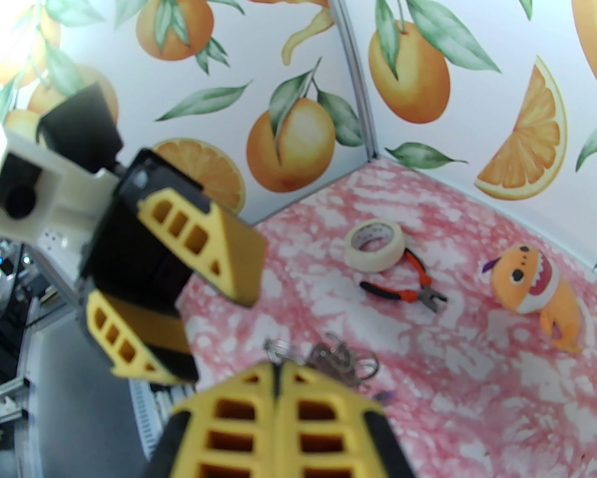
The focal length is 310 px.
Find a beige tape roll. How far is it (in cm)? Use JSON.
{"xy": [365, 261], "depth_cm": 53.9}
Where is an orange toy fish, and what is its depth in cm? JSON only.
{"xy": [527, 284], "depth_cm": 32.7}
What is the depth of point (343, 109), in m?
0.858
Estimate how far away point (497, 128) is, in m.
0.492
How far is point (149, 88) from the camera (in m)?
0.615
